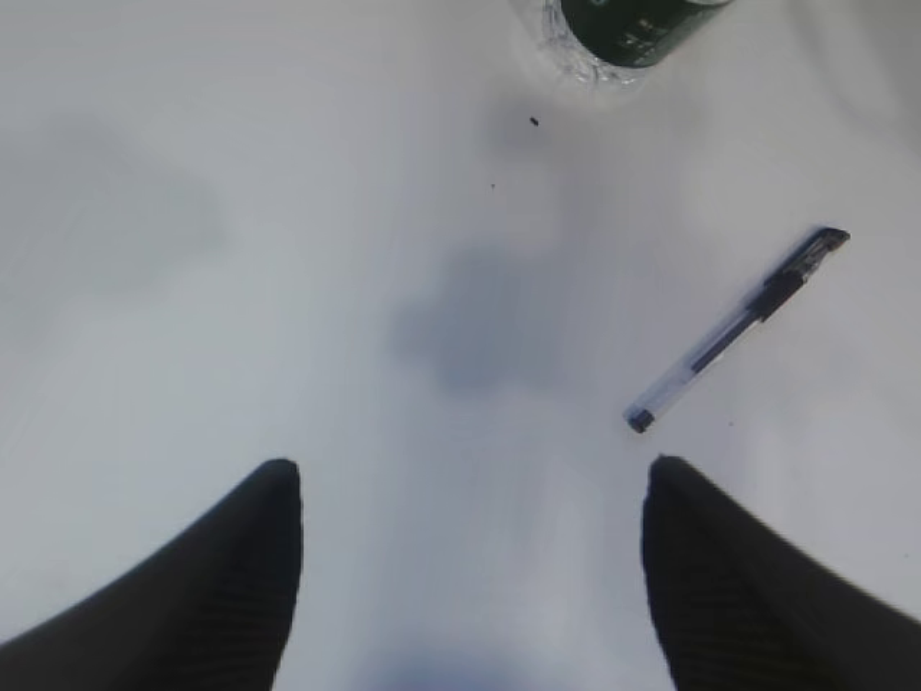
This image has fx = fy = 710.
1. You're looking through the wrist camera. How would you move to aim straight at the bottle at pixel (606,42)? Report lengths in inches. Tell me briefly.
Move 2.2 inches to the right and 2.9 inches up.
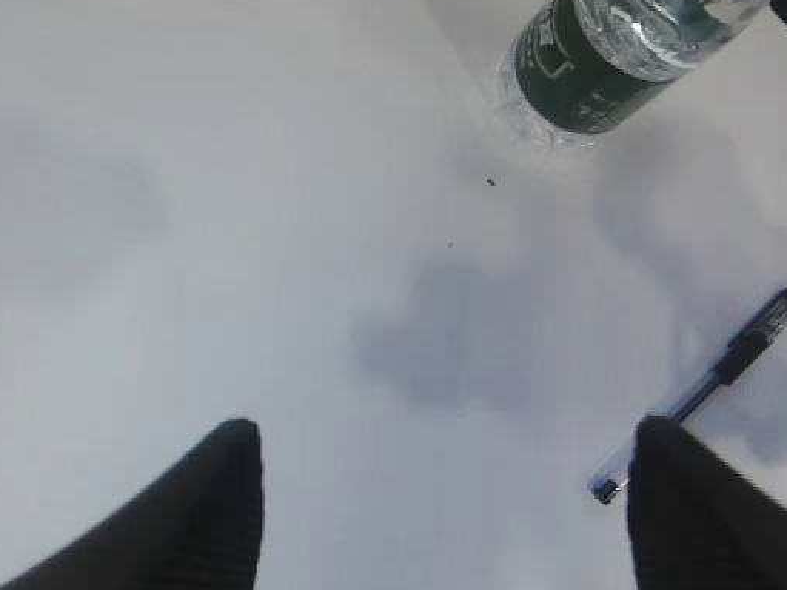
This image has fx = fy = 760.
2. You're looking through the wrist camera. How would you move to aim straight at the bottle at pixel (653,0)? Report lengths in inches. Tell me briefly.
Move 2.7 inches to the right and 2.6 inches up.
